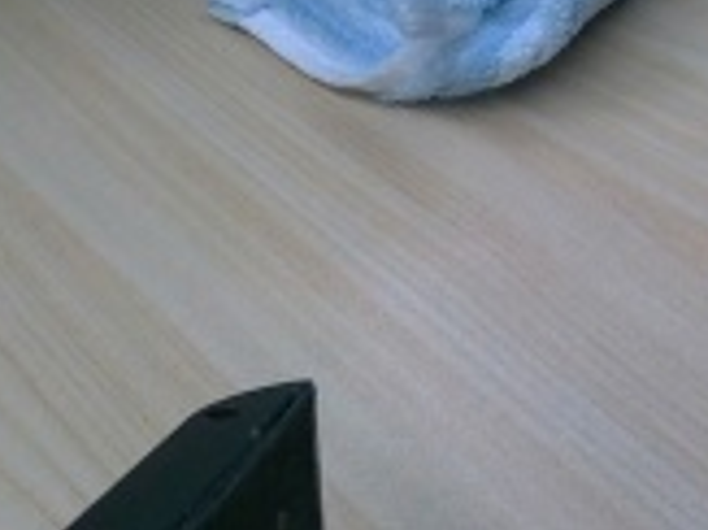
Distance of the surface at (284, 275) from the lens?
About 17.8 centimeters.
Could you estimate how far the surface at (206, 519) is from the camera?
Looks like 7.6 centimeters.
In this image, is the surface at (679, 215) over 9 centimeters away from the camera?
yes
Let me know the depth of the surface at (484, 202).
Its depth is about 18.3 centimeters.
